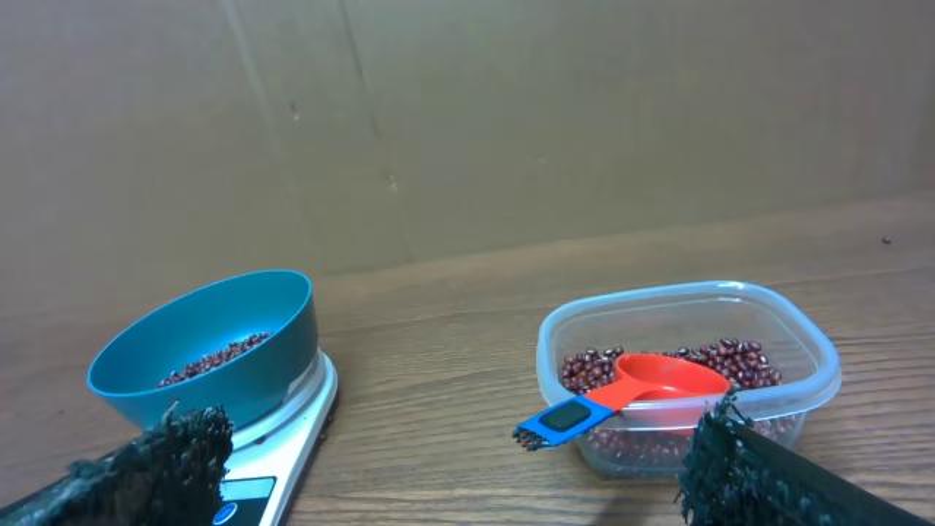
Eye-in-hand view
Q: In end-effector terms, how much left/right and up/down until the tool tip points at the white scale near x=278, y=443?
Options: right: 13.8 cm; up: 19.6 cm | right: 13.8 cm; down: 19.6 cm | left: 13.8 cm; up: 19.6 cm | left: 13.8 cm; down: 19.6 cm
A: left: 13.8 cm; down: 19.6 cm
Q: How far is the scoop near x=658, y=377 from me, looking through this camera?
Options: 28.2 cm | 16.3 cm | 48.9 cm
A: 28.2 cm
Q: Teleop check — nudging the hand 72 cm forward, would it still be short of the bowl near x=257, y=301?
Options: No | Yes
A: No
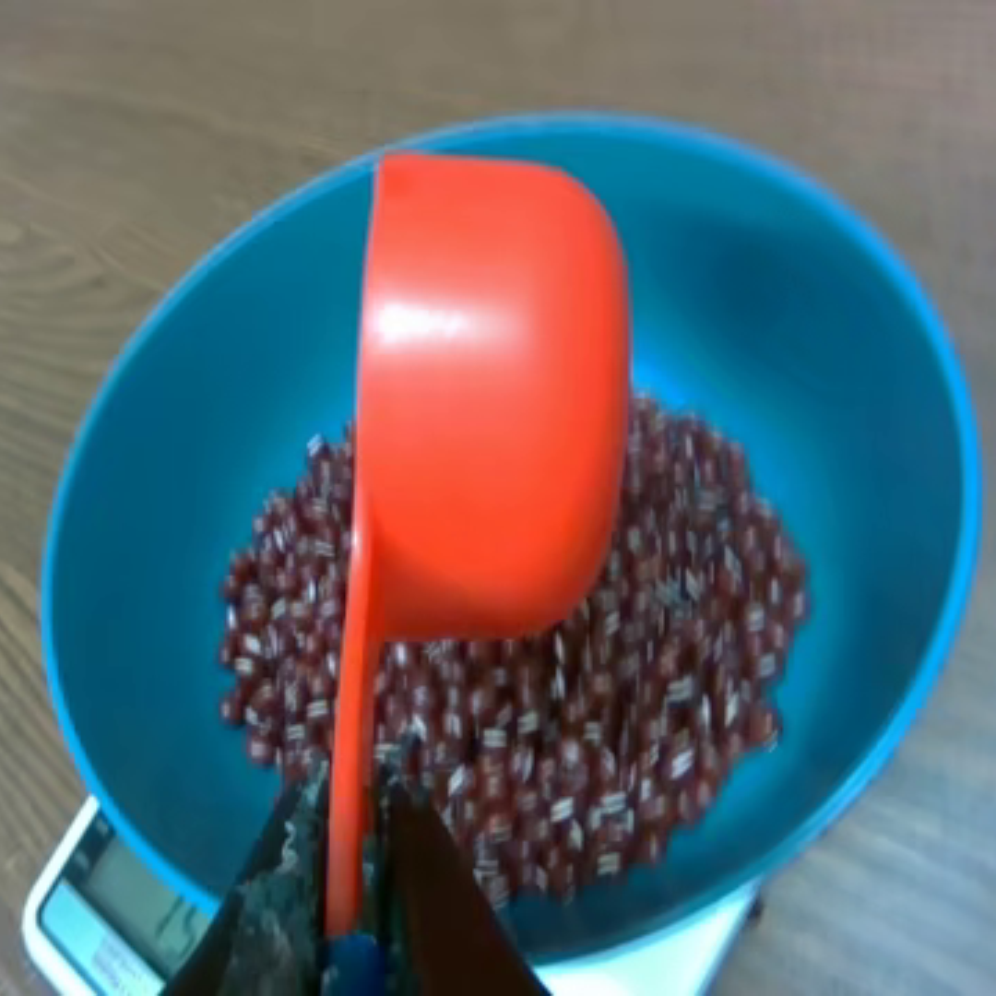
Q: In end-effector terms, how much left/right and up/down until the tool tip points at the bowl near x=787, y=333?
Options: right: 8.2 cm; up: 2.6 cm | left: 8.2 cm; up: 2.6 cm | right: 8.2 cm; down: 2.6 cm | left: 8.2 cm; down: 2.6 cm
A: right: 8.2 cm; up: 2.6 cm
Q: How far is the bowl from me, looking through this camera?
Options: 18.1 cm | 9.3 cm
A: 18.1 cm
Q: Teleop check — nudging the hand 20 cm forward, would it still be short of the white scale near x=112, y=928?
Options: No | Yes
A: No
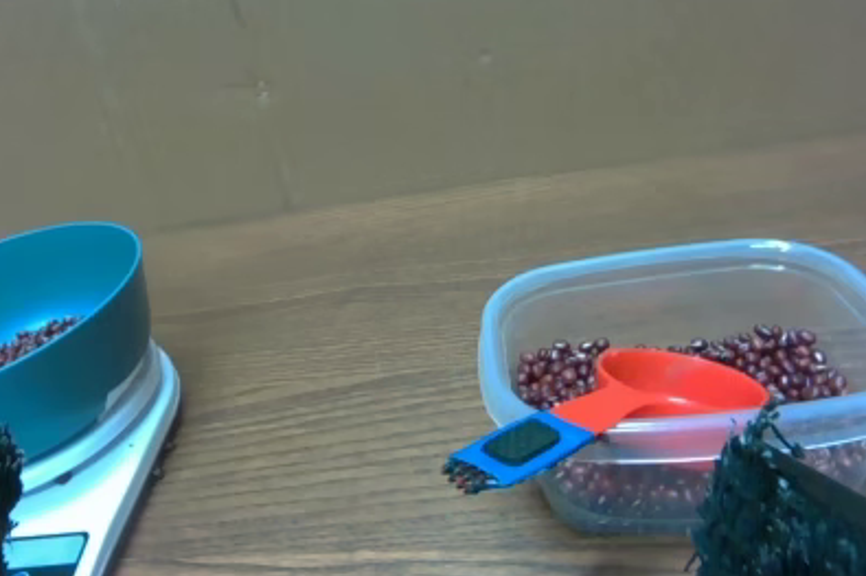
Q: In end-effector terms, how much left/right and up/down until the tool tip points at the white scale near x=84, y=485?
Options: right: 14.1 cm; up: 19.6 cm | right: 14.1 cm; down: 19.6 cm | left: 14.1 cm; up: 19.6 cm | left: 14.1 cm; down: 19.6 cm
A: left: 14.1 cm; down: 19.6 cm
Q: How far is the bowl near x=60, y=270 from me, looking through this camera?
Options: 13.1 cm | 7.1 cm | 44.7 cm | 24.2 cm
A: 44.7 cm
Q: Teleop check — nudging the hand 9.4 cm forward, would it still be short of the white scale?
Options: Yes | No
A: Yes
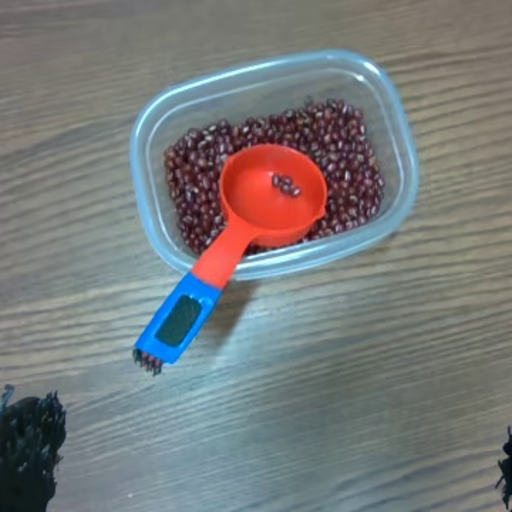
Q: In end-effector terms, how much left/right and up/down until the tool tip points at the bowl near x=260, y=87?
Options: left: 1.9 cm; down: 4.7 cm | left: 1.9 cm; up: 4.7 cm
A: left: 1.9 cm; up: 4.7 cm
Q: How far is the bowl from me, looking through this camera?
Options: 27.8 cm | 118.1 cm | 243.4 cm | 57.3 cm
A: 27.8 cm
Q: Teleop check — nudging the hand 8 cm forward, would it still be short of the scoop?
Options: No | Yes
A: Yes
